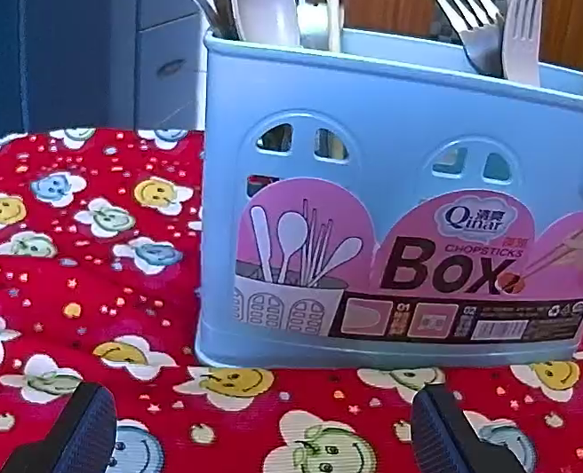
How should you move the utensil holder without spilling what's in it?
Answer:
Grip it firmly and keep it upright while lifting slowly.
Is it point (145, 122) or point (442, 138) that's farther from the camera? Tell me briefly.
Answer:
Looks like point (145, 122).
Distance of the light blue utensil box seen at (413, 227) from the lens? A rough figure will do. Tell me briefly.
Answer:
Close to 20 centimeters.
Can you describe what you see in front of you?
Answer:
A light blue plastic utensil holder with a pink label stands on a red cloth printed with smiling flowers. Several utensils, including a fork, stick out of its top. Behind it are blue cabinet-like panels and a brown wooden surface.
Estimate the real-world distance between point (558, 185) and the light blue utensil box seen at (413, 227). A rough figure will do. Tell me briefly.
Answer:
Approximately 6 centimeters.
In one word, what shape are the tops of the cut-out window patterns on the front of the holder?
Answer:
Arched
